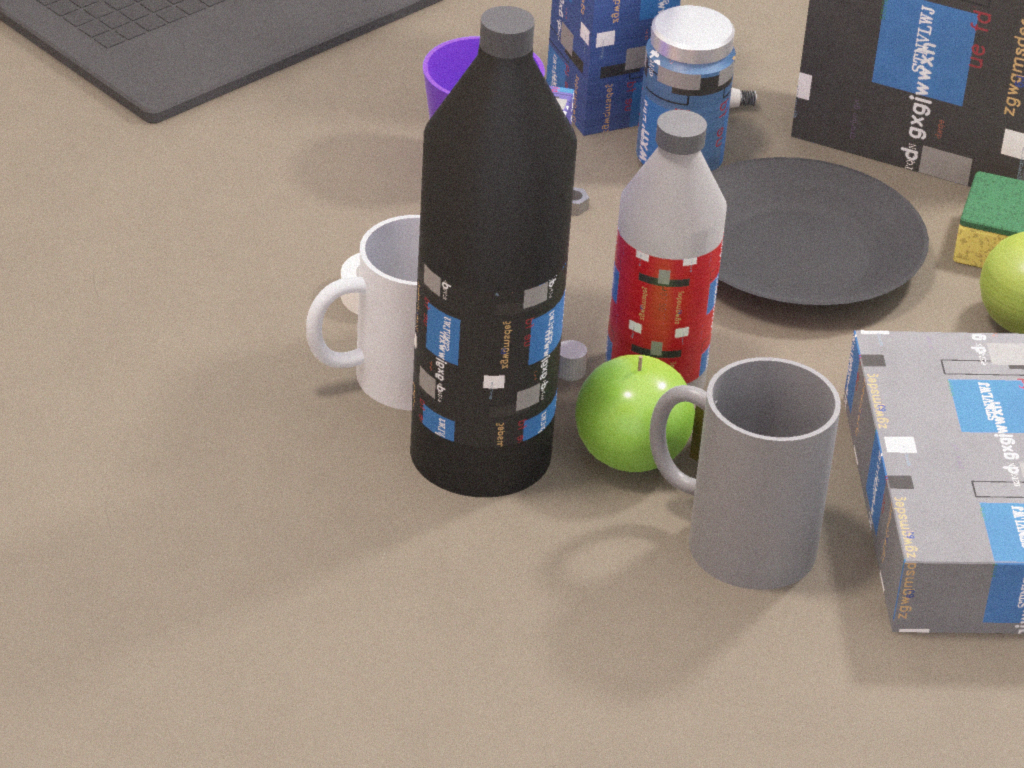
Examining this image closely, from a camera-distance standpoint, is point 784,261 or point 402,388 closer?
point 402,388

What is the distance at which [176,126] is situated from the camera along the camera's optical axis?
2.08m

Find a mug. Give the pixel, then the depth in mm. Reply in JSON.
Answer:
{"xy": [755, 474], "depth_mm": 1670}

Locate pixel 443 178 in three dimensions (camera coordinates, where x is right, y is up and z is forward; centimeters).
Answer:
(-3.9, 11.6, 164.7)

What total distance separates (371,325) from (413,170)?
26.3 centimetres

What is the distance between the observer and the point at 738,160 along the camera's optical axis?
6.830 ft

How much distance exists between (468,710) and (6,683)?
0.26 meters

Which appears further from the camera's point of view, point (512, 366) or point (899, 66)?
point (899, 66)

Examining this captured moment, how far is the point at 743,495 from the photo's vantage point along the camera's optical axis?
5.519ft

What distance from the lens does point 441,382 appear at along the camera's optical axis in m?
1.73

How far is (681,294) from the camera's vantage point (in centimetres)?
180.2

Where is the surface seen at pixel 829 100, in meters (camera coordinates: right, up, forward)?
(0.226, 0.202, 2.078)

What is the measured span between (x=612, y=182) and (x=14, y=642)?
1.984 ft

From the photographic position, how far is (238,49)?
213.9 cm

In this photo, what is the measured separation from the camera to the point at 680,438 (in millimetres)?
1775

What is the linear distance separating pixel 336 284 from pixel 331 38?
0.42m

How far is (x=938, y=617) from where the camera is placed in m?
1.69

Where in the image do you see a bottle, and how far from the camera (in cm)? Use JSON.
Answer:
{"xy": [668, 253], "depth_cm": 178.2}

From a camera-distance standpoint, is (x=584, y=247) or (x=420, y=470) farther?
(x=584, y=247)
